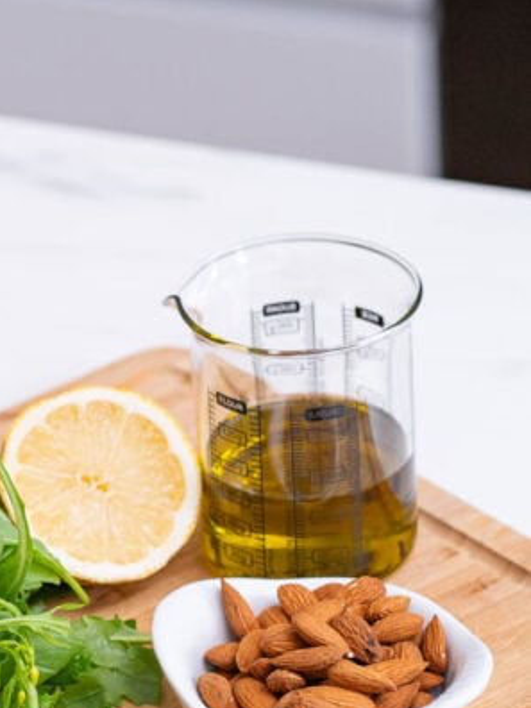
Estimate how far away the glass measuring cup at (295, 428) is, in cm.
146.7
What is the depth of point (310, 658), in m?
1.368
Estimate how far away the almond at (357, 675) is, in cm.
136.4
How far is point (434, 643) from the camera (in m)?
1.384
